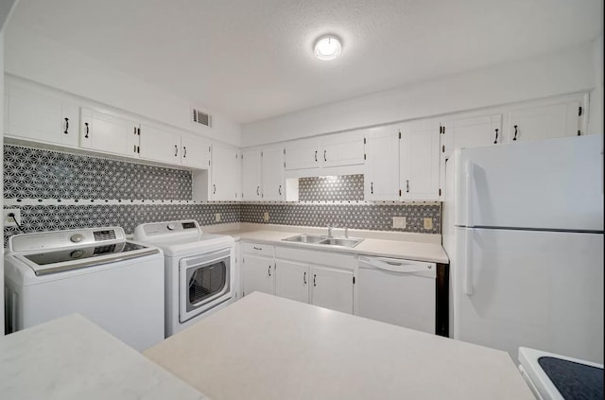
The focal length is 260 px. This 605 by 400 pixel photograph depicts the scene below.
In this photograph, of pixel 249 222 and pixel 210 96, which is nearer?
pixel 210 96

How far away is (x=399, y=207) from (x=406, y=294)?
953 millimetres

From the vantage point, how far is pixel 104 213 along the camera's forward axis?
2367 mm

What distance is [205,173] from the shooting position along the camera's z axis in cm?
305

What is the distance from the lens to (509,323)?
1.51 m

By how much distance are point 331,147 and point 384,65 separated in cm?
95

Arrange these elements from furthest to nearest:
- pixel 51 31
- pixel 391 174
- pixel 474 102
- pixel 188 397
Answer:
pixel 391 174 → pixel 474 102 → pixel 51 31 → pixel 188 397

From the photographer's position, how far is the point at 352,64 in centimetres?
205

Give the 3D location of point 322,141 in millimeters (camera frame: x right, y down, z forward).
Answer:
(221, -636, 2869)

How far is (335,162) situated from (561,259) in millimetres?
1871

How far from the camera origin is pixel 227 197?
326 centimetres

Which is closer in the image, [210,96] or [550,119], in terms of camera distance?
[550,119]

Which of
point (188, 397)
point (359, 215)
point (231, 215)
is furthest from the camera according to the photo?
point (231, 215)

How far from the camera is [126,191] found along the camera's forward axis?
253 centimetres

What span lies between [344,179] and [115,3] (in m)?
2.37

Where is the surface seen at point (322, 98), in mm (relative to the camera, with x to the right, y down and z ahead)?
(205, -1021, 2668)

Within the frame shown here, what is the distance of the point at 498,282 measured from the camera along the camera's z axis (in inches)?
60.4

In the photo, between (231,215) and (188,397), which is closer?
(188,397)

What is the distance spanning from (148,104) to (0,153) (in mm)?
1268

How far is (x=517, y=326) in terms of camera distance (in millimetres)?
1495

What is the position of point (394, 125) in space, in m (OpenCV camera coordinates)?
(0.86, -0.70, 2.47)

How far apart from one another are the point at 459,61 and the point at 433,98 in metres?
0.33

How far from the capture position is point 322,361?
846 millimetres
